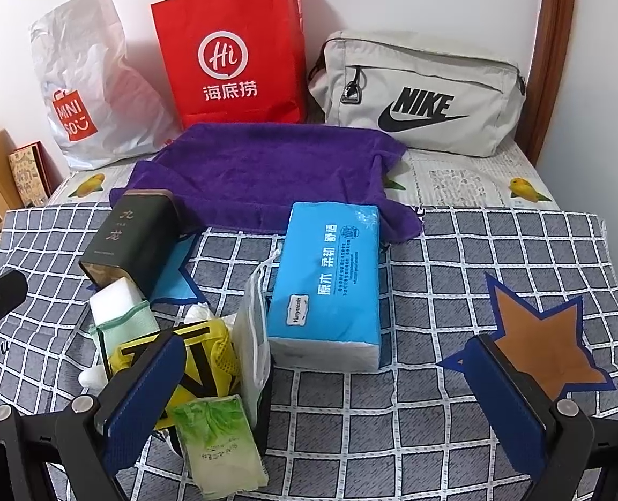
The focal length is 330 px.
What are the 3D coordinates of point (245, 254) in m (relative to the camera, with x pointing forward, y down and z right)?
(0.368, 0.005, -0.071)

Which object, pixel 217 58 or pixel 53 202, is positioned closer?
pixel 217 58

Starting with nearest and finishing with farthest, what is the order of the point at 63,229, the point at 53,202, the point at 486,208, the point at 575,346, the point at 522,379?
the point at 522,379
the point at 575,346
the point at 486,208
the point at 63,229
the point at 53,202

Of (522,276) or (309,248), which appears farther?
(522,276)

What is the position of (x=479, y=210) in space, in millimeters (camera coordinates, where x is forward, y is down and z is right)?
(371, -49, 212)

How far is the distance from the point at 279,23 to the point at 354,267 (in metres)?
0.385

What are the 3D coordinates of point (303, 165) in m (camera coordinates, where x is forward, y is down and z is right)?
(0.472, -0.125, -0.008)

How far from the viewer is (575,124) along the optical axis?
0.454m

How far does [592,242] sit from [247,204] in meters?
0.455

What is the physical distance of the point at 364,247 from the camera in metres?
0.287

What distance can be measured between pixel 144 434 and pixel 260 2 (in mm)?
517

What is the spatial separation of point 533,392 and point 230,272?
321 millimetres

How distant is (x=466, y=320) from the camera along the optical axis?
29.0cm

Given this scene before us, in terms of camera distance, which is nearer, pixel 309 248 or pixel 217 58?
pixel 309 248

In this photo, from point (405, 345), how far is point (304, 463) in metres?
0.135

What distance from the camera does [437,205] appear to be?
1.272ft

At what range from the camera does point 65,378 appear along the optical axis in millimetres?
254

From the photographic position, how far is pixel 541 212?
355 mm

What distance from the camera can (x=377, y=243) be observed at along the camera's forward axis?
0.296 meters

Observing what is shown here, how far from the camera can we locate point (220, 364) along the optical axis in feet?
0.806

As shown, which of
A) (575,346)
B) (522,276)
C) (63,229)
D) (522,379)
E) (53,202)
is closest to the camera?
(522,379)

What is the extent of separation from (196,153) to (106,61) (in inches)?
9.03

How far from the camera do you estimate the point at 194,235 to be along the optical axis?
391mm
